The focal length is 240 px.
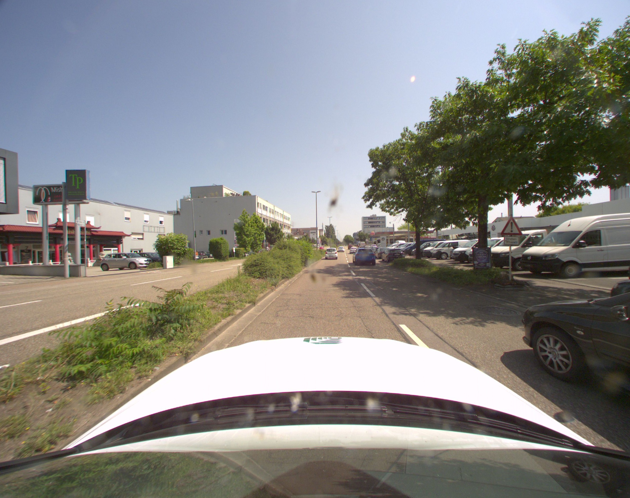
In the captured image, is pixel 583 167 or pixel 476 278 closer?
pixel 583 167

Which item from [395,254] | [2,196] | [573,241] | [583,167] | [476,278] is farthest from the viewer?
[395,254]

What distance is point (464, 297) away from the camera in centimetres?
757

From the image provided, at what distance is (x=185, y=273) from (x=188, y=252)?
9.40m

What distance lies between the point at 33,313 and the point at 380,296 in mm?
8703

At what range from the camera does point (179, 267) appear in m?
21.7

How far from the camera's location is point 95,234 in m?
29.9

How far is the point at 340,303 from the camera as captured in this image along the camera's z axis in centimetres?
667

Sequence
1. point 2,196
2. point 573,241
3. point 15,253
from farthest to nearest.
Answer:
1. point 15,253
2. point 2,196
3. point 573,241

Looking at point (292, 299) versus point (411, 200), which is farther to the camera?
point (411, 200)

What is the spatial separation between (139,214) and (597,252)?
53507 mm

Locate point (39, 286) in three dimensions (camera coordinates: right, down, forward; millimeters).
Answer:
(-12272, 1671, 10327)

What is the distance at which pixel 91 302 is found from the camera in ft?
20.6

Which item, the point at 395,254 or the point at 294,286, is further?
the point at 395,254

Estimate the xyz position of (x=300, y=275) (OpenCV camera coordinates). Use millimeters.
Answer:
(-1074, 1615, 13621)

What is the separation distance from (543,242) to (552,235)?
48 cm

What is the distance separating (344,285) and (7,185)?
68.3ft

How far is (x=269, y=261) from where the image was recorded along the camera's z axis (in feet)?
34.3

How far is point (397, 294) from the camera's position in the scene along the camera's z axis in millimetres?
8134

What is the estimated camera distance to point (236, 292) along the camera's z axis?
679cm

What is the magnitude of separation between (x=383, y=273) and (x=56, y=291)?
14.9 m

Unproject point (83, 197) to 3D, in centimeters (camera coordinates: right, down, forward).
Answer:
(-1314, -275, 1313)

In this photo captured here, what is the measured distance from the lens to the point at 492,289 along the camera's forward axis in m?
8.58
